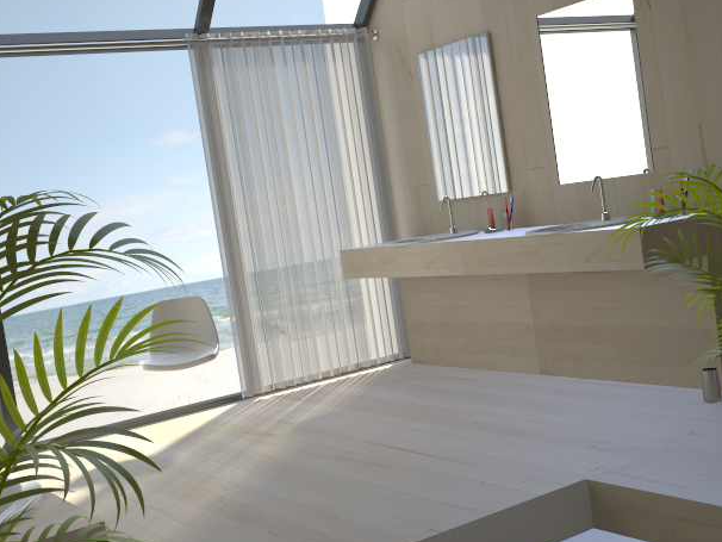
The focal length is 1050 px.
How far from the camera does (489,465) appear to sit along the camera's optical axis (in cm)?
392

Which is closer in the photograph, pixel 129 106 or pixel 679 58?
pixel 679 58

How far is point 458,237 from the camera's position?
563 cm

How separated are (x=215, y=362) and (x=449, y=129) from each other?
10919 mm

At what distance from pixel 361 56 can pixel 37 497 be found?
362 cm

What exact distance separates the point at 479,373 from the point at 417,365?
2.25 feet

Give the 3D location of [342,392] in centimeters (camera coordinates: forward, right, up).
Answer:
(592, -10, -68)

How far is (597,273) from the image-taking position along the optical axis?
5.07 metres

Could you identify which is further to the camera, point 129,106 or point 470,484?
point 129,106

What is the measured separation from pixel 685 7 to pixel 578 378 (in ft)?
6.18

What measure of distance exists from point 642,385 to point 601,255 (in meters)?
0.79

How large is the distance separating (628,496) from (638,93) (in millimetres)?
2175

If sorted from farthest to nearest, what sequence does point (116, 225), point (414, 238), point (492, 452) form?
point (414, 238), point (492, 452), point (116, 225)

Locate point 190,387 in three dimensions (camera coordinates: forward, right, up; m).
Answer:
(16.29, -2.61, -1.79)

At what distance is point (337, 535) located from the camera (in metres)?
3.37

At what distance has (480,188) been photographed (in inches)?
232

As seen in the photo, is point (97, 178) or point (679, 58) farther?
point (97, 178)

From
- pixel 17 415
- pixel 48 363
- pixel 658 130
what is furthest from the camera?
pixel 48 363

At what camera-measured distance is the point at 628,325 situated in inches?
195

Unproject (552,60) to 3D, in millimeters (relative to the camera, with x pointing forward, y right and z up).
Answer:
(5295, 969, 1068)

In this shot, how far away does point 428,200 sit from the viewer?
6379mm

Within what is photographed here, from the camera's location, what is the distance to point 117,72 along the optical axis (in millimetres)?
15873

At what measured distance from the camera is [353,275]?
245 inches
